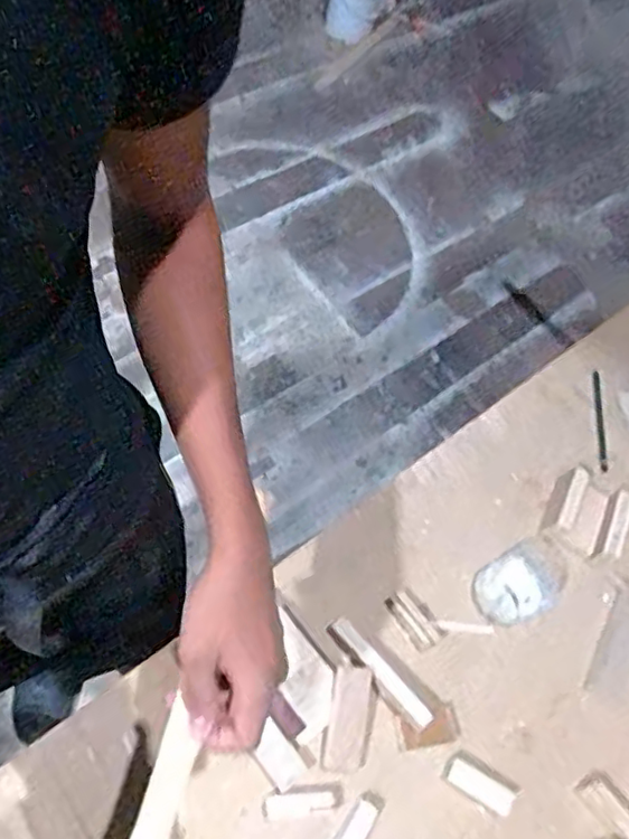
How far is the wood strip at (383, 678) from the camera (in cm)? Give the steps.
Edge pixels: (338, 619), (431, 722)
True span ≈ 13.9 cm
Apparent span = √((431 − 338)² + (722 − 619)²) = 139 px
Focal length ≈ 660 px
Distance from the camera = focal length × true span ÷ apparent span = 660 × 13.9 ÷ 139 = 66.0 cm
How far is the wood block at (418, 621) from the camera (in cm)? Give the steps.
Edge pixels: (393, 594), (433, 646)
True span ≈ 7.0 cm
Apparent span = √((433 − 393)² + (646 − 594)²) = 66 px
Distance from the camera = focal length × true span ÷ apparent span = 660 × 7.0 ÷ 66 = 70.0 cm
